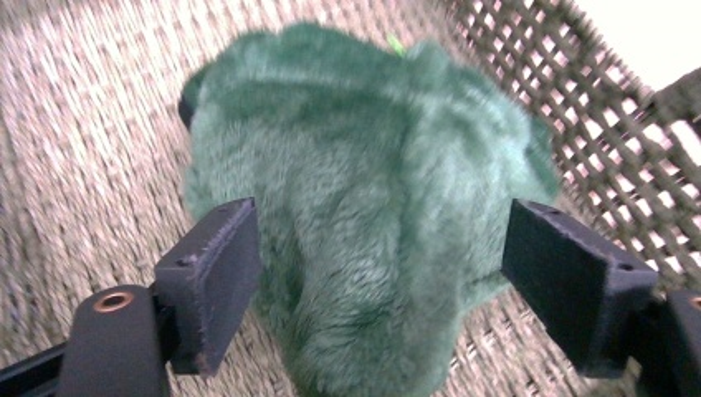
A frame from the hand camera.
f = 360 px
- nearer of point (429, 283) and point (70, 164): Point (429, 283).
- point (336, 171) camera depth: 0.143 m.
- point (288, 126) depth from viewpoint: 0.152 m.
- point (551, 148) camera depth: 0.197 m.
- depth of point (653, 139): 0.147 m.
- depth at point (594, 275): 0.068 m.
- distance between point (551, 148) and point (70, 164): 0.254 m.
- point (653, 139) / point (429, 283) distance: 0.112 m.
